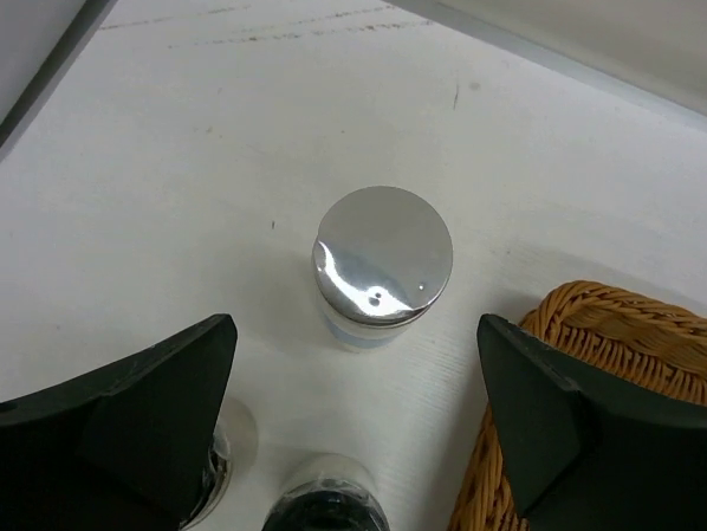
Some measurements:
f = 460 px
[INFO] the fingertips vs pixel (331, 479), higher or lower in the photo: higher
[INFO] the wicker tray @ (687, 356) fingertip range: 27.0 cm
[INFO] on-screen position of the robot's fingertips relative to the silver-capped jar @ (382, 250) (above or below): below
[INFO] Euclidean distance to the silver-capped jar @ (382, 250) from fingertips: 4.7 cm
